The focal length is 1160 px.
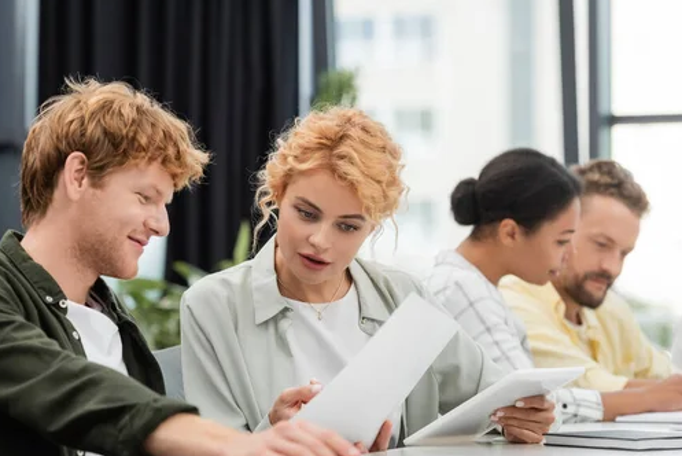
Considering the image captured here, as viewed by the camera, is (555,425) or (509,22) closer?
(555,425)

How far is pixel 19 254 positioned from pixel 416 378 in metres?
0.67

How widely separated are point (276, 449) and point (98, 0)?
4.73 meters

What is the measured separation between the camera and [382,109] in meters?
5.95

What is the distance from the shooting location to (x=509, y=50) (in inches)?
226

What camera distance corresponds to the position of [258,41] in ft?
19.2

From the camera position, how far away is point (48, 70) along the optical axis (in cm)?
575

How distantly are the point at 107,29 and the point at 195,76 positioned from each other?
0.51m

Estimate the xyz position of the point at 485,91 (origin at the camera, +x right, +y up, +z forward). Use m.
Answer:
(0.72, 0.68, 5.78)

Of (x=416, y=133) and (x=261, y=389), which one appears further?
(x=416, y=133)

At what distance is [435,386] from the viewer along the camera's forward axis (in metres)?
2.25

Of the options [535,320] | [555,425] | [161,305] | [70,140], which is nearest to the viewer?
[70,140]

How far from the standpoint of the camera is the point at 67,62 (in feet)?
19.0

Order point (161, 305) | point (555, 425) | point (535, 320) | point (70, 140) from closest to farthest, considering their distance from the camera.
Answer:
point (70, 140) → point (555, 425) → point (535, 320) → point (161, 305)

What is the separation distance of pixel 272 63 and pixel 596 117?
162 cm

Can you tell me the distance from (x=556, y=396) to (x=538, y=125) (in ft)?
10.7

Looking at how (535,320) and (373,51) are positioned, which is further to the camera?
(373,51)

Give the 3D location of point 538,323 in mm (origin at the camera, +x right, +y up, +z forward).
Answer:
(548, -264, 3211)

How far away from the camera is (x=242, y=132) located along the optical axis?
5817mm

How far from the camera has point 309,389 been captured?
1801mm

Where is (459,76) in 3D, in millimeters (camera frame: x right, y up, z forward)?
(590, 758, 5802)

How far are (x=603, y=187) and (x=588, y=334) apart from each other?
0.47m

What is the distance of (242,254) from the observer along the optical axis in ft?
17.7
